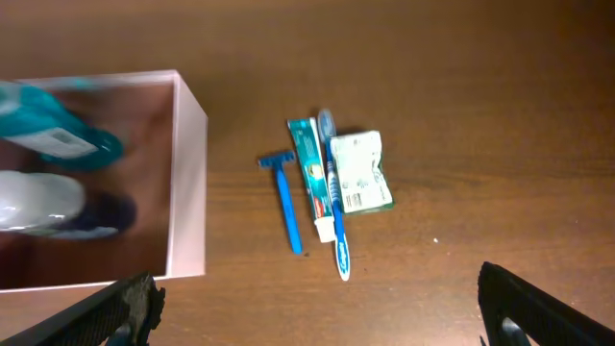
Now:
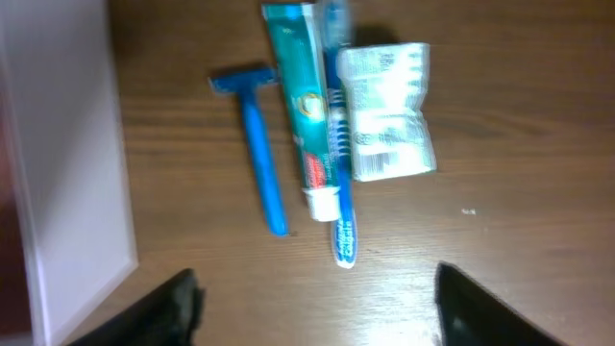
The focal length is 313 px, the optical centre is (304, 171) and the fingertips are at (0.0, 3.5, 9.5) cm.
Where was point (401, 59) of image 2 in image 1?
[365, 140]
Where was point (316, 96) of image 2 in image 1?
[318, 164]
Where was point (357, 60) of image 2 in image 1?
[339, 143]
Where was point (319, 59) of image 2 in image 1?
[320, 146]
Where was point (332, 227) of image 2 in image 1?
[332, 249]
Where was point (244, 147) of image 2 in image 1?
[277, 197]
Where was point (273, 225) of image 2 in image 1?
[293, 247]
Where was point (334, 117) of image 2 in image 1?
[330, 177]
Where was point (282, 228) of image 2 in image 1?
[299, 248]
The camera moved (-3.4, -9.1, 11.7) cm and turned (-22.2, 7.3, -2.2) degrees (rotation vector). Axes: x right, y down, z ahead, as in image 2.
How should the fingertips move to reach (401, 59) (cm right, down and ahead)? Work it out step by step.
Match in image 1: (365, 140)
Lens distortion: small
Without the rotation = (365, 140) rotated by (22.2, -7.3, 2.2) degrees = (333, 9)
Shift in x = 333 - 401 = -68 px
Pixels from centre = 333 - 304 = 29 px
Depth = (focal length · move right - pixels from centre · move ahead) / shift = (313 · (-3.4) - 29 · 11.7) / (-68) = (-1064.2 - 339.3) / (-68) = -1403.5 / (-68) = 20.6 cm
Right of the camera = (x - centre x) · depth / focal length = (401 - 304) · 20.6 / 313 = 6.4 cm
Down from the camera = (y - centre y) · depth / focal length = (59 - 171) · 20.6 / 313 = -7.4 cm
From the fingertips = (right, down, depth) - fingertips = (6.4, -7.4, 20.6) - (0.0, 3.5, 9.5) = (6.4, -10.9, 11.1) cm
If I closed now, would that point be between the fingertips? no
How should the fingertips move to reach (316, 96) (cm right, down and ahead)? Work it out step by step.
Match in image 1: (318, 164)
Lens distortion: small
Without the rotation = (318, 164) rotated by (22.2, -7.3, 2.2) degrees = (280, 35)
Shift in y = 35 - 96 = -61 px
Pixels from centre = 35 - 171 = -136 px
Depth = (focal length · move down - pixels from centre · move ahead) / shift = (313 · (-9.1) - (-136) · 11.7) / (-61) = (-2848.3 - (-1591.2)) / (-61) = -1257.1 / (-61) = 20.6 cm
Right of the camera = (x - centre x) · depth / focal length = (316 - 304) · 20.6 / 313 = 0.8 cm
Down from the camera = (y - centre y) · depth / focal length = (96 - 171) · 20.6 / 313 = -4.9 cm
From the fingertips = (right, down, depth) - fingertips = (0.8, -4.9, 20.6) - (0.0, 3.5, 9.5) = (0.8, -8.4, 11.1) cm
If I closed now, would that point be between the fingertips? no
